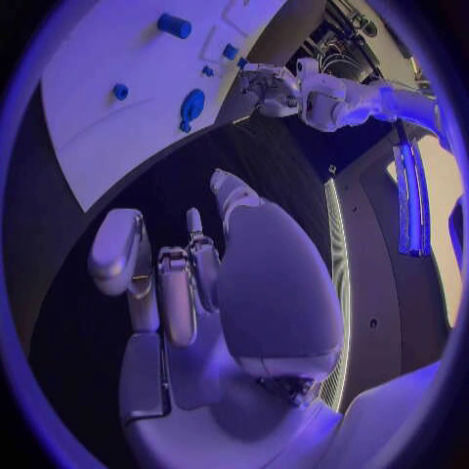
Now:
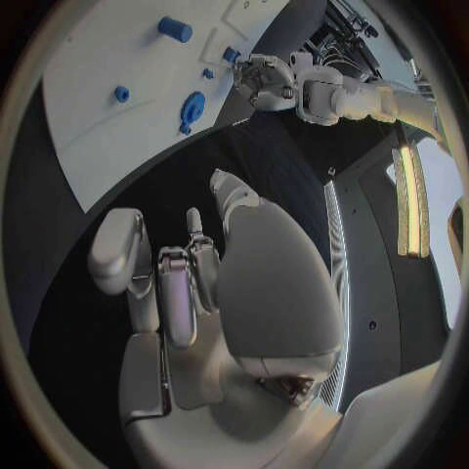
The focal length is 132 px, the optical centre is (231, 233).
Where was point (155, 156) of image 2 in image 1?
[155, 155]
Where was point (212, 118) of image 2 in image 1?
[212, 116]
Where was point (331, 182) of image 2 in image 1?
[332, 180]
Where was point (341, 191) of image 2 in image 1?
[342, 189]
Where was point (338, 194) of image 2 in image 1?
[339, 193]
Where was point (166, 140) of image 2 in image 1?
[166, 138]
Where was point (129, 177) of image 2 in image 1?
[129, 176]
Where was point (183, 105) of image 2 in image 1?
[182, 102]
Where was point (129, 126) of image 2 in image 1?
[128, 124]
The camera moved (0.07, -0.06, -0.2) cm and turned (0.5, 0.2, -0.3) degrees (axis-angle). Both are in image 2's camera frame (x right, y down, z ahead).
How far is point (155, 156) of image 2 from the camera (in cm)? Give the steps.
Same point in image 1: (155, 155)
Lens distortion: too large to triangulate
Depth ≈ 23.6 cm
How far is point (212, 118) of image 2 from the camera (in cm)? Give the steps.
Same point in image 1: (212, 116)
Lens distortion: too large to triangulate
Depth ≈ 33.1 cm
